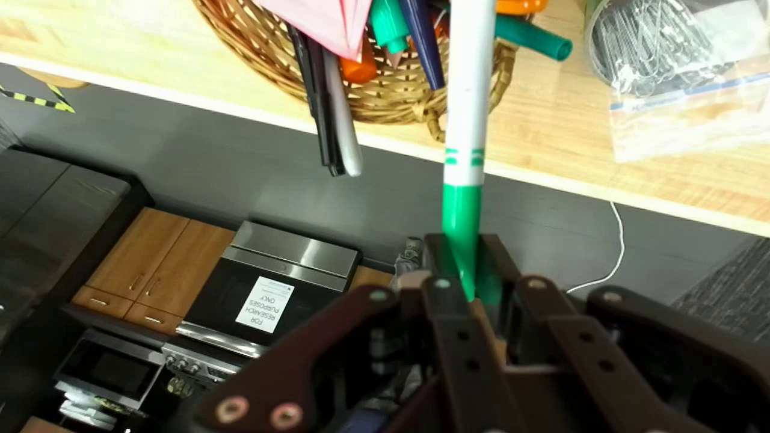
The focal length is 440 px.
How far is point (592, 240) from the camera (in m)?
1.96
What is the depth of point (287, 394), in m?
0.09
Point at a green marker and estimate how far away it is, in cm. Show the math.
Location: (471, 20)
Endpoints: (445, 148), (484, 151)
Size in pixels = √((484 − 445)² + (151 − 148)²) = 39 px
Physical size ≈ 1.3 cm
Depth = focal length × physical size / size in pixels = 440 × 1.3 / 39 = 14.7 cm
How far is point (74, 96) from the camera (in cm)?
220.8
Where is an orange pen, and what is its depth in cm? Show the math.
Location: (359, 73)
Endpoints: (341, 64), (373, 57)
Size in pixels = √((373 − 341)² + (64 − 57)²) = 33 px
Physical size ≈ 1.8 cm
Depth = focal length × physical size / size in pixels = 440 × 1.8 / 33 = 24.0 cm
